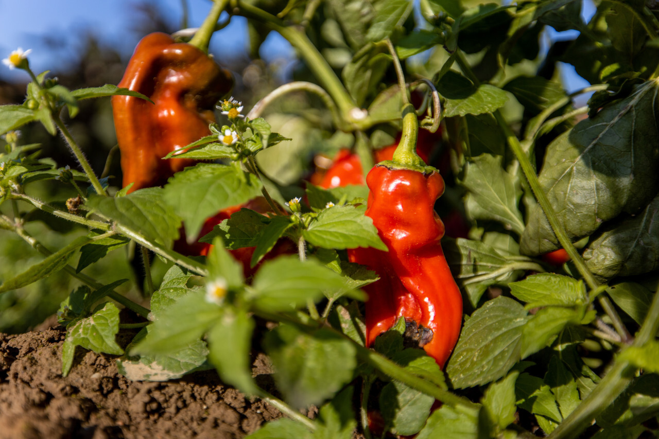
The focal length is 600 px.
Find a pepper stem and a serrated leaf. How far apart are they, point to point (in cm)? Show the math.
Pepper stem: at (409, 140), depth ≈ 31.1 cm
Serrated leaf: at (292, 283), depth ≈ 19.5 cm
Offset in the image plane ≈ 8.1 cm
Depth offset = 31.1 - 19.5 = 11.6 cm
Total distance = √(offset in the image plane² + depth offset²) = √(8.1² + 11.6²) = 14.1 cm
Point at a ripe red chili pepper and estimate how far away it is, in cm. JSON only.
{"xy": [409, 253], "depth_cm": 30.4}
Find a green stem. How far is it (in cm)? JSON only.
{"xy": [84, 277], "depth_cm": 30.0}
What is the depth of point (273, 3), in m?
0.42
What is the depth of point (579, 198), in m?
0.29
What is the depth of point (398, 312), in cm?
31.2
